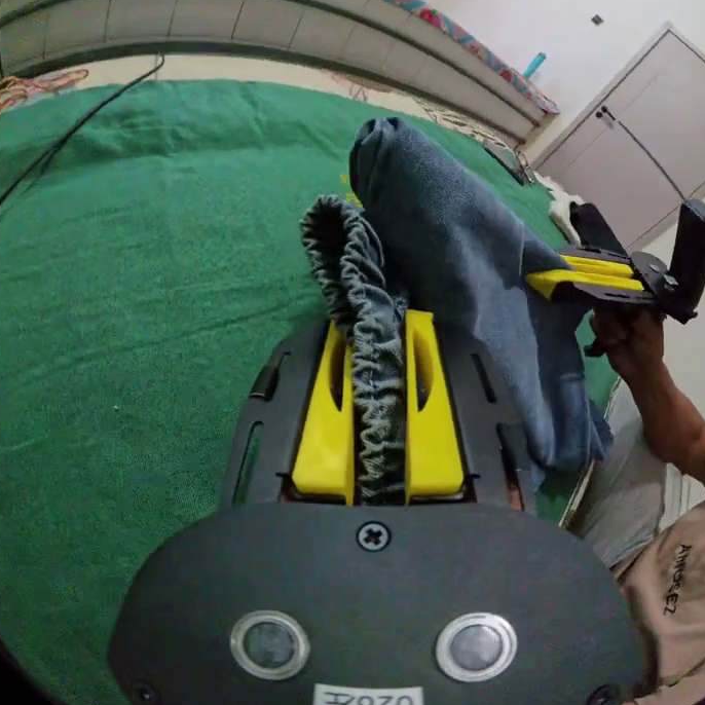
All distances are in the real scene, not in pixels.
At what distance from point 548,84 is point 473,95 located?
3.947ft

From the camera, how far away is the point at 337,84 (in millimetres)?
508

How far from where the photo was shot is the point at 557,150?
5.629 ft

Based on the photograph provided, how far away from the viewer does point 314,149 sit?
1.138ft

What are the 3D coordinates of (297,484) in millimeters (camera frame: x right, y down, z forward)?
(-14, 33, 69)

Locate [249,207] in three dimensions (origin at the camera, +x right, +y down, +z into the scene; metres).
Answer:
(-0.107, -0.141, 0.258)

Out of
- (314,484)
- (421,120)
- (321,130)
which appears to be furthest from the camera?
(421,120)

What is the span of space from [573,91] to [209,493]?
10.417ft

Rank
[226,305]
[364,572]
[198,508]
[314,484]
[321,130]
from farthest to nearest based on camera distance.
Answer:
[321,130], [226,305], [198,508], [314,484], [364,572]

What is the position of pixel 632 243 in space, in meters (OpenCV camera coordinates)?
(2.328, -0.844, 1.567)

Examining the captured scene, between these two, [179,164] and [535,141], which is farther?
[535,141]

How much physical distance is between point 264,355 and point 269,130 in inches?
12.96

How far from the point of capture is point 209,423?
0.575 ft

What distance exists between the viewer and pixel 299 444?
0.252ft

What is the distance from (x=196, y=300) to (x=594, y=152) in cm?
293.7

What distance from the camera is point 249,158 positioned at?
0.29 m

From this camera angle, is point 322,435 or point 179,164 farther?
point 179,164

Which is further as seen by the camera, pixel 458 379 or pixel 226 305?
pixel 226 305

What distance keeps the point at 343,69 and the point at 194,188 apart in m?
1.23

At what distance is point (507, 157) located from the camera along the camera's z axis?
75.6cm

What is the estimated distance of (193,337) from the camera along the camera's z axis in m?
0.19

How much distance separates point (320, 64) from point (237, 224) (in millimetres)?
1194

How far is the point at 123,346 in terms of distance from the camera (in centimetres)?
16.9
